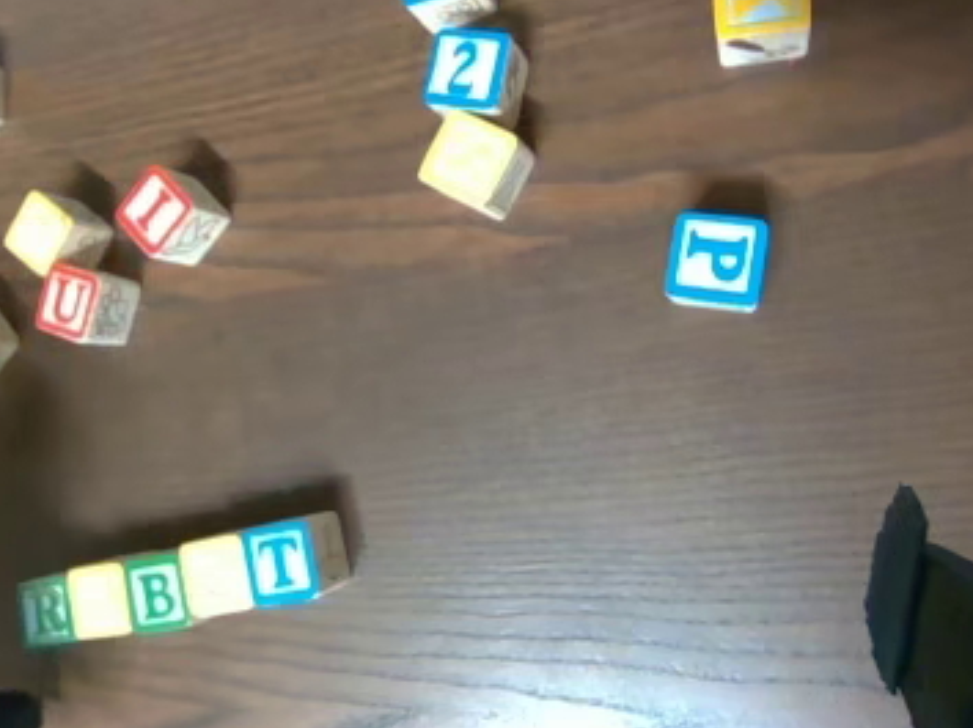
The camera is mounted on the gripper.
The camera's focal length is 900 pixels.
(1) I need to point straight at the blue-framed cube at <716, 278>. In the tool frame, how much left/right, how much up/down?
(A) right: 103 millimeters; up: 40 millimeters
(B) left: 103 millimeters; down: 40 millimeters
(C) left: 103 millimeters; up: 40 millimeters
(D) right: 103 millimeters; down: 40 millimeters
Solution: (D)
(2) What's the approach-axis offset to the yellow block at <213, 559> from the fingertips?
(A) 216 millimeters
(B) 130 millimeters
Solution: (A)
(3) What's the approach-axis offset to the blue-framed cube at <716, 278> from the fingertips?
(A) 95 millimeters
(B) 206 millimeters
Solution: (B)
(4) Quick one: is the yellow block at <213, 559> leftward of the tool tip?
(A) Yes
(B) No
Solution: (A)
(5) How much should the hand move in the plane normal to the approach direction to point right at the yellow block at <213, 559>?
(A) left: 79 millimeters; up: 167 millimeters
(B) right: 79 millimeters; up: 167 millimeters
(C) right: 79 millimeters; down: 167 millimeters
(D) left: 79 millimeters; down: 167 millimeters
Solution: (D)
